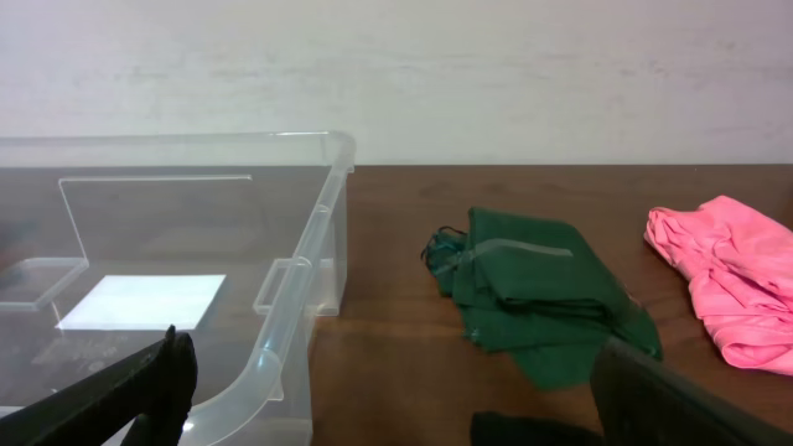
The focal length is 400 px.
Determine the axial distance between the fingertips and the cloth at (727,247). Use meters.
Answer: 0.235 m
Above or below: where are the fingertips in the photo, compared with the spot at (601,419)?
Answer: Above
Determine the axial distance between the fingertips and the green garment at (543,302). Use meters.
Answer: 0.167 m
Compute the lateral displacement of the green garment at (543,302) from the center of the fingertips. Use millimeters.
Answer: Right by 107 mm
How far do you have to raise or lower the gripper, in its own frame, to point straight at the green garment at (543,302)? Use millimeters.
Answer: Down by 102 mm
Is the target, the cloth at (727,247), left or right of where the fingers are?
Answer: Right
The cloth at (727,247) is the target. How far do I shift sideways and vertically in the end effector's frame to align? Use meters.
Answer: Right by 0.289 m, then down by 0.092 m
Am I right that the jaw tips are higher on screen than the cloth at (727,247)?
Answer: No
